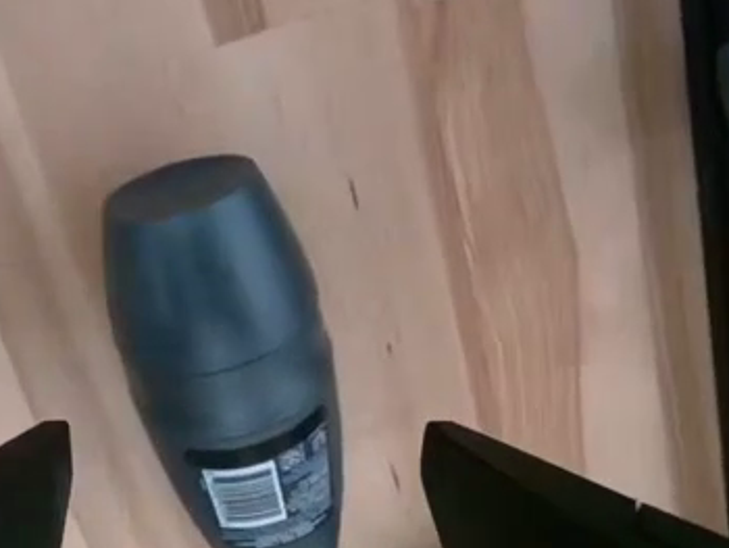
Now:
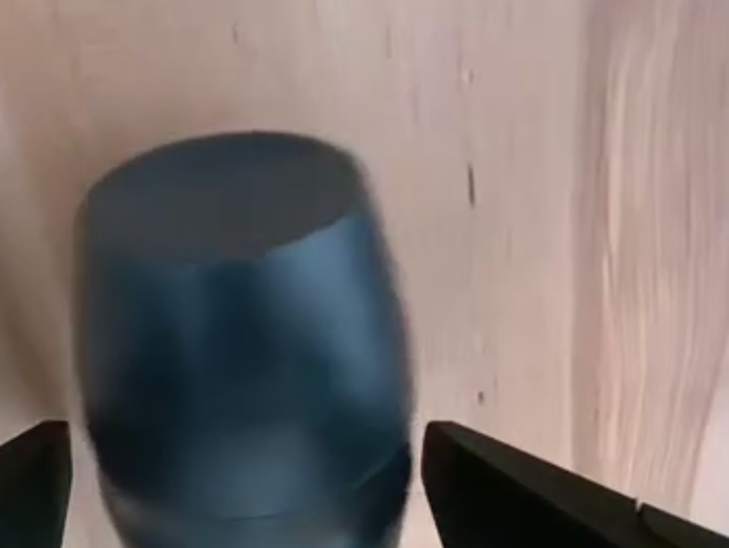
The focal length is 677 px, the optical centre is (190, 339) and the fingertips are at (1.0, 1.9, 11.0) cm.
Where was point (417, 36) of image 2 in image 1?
[298, 100]
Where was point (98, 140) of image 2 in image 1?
[99, 179]
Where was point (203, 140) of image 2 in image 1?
[163, 168]
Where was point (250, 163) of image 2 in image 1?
[191, 173]
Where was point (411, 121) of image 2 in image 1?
[303, 153]
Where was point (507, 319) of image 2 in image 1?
[398, 289]
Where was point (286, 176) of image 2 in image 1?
[209, 174]
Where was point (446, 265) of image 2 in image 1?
[345, 251]
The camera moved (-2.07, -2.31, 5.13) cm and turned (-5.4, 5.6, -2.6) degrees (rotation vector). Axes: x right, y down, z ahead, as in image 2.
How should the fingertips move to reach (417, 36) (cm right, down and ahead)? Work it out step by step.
In image 1: (298, 100)
Lens distortion: small
Without the rotation = (298, 100) rotated by (5.4, -5.6, 2.6) degrees = (246, 33)
Parallax in x = 246 - 417 = -171 px
Pixels from centre = 246 - 190 = 56 px
Depth = (focal length * move right - pixels from centre * move ahead) / parallax = (677 * (-2.07) - 56 * 5.13) / (-171) = (-1401.39 - 287.28) / (-171) = -1688.67 / (-171) = 9.9 cm
Right of the camera = (x - centre x) * depth / focal length = (417 - 190) * 9.9 / 677 = 3.3 cm
Down from the camera = (y - centre y) * depth / focal length = (36 - 339) * 9.9 / 677 = -4.4 cm
Offset = (right, down, depth) - fingertips = (3.3, -4.4, 9.9) - (1.0, 1.9, 11.0) = (2.3, -6.3, -1.1) cm
Between the fingers? no
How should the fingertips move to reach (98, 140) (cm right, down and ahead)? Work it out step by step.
In image 1: (99, 179)
Lens distortion: small
Without the rotation = (99, 179) rotated by (5.4, -5.6, 2.6) degrees = (36, 101)
Parallax in x = 36 - 98 = -62 px
Pixels from centre = 36 - 190 = -154 px
Depth = (focal length * move right - pixels from centre * move ahead) / parallax = (677 * (-2.07) - (-154) * 5.13) / (-62) = (-1401.39 - (-790.02)) / (-62) = -611.37 / (-62) = 9.9 cm
Right of the camera = (x - centre x) * depth / focal length = (98 - 190) * 9.9 / 677 = -1.3 cm
Down from the camera = (y - centre y) * depth / focal length = (140 - 339) * 9.9 / 677 = -2.9 cm
Offset = (right, down, depth) - fingertips = (-1.3, -2.9, 9.9) - (1.0, 1.9, 11.0) = (-2.3, -4.8, -1.1) cm
Between the fingers? no
